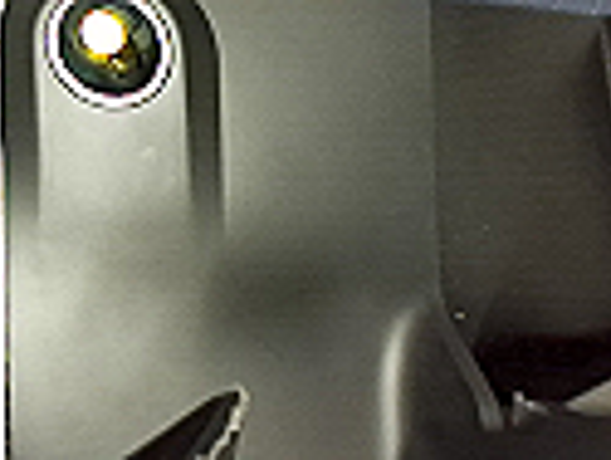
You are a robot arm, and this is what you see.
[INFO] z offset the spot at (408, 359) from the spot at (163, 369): 1.4 in
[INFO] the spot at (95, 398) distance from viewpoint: 8.2 in
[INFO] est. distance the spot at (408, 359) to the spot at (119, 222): 6.9 in
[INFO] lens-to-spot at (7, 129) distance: 7.5 in
